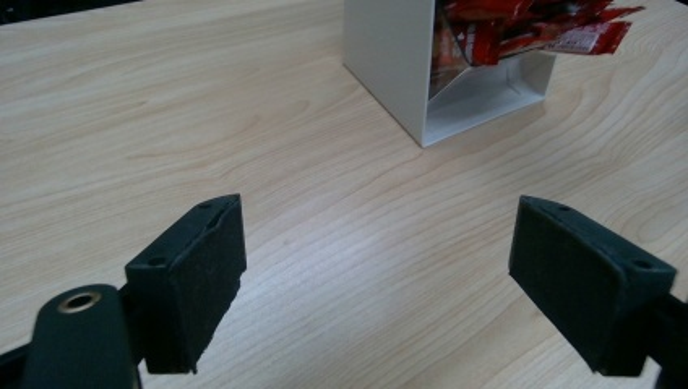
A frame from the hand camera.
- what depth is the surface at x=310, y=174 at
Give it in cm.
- Depth: 24.7 cm.
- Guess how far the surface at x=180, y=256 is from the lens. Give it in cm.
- Approximately 6.6 cm.
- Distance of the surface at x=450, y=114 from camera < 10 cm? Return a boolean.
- False
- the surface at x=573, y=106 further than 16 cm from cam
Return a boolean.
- True
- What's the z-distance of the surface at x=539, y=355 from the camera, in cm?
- That's 18.2 cm.
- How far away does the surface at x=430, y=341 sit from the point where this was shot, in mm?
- Depth: 184 mm.
